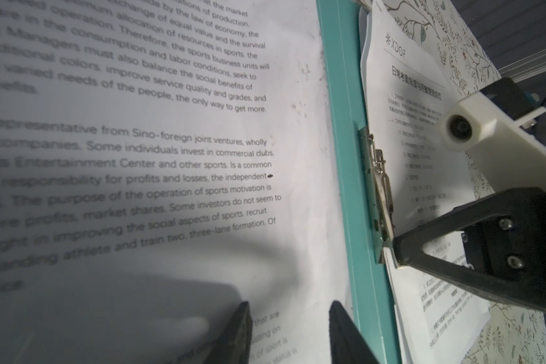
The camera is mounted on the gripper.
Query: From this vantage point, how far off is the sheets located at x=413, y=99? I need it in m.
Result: 0.218 m.
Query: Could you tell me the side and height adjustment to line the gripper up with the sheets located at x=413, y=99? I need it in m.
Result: 0.129 m to the right and 0.068 m up.
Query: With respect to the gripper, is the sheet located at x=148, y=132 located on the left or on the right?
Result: Left.
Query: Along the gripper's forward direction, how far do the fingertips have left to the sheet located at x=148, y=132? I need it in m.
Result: 0.028 m.
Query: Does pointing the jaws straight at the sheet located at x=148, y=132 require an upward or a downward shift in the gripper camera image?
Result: Up.
